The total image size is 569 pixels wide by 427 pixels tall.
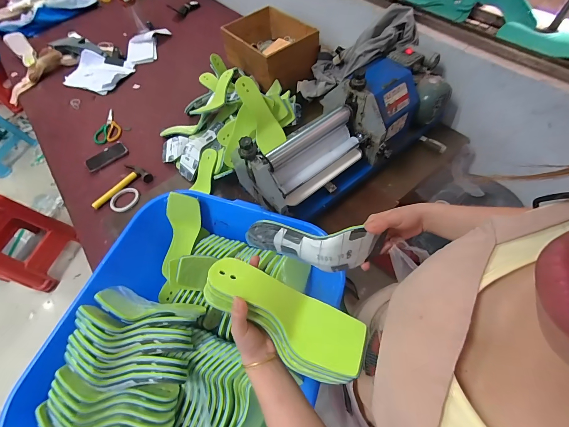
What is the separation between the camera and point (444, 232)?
0.44 meters

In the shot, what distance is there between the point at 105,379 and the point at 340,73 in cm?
116.3

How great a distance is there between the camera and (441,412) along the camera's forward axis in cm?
19.3

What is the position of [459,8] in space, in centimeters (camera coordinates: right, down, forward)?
(55.0, -64.3, 84.7)

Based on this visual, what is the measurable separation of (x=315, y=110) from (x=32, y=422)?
44.32 inches

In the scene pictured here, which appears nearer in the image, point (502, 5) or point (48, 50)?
point (502, 5)

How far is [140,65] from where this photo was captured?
4.217 feet

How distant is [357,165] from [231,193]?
1.339 feet

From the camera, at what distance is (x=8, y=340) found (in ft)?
4.25

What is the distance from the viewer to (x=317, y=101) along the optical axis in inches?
41.35

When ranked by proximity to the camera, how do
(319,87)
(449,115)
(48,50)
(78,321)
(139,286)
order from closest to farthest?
(78,321), (139,286), (449,115), (319,87), (48,50)

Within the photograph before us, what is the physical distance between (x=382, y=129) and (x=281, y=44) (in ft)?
2.36

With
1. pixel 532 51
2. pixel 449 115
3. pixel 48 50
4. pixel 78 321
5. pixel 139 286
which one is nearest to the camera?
pixel 78 321

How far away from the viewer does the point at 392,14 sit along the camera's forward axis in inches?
34.28

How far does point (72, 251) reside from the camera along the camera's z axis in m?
1.55

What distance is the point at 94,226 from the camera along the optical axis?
864mm

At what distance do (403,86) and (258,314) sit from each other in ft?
2.30

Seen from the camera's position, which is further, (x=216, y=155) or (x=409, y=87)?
(x=216, y=155)

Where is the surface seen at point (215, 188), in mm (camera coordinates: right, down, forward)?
(-227, -81, 882)

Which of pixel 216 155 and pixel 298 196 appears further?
pixel 216 155

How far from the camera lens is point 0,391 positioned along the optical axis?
46.98 inches

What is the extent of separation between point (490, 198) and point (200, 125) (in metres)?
1.01

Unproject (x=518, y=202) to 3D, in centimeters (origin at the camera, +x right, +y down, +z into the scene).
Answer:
(74.5, -3.5, 85.6)
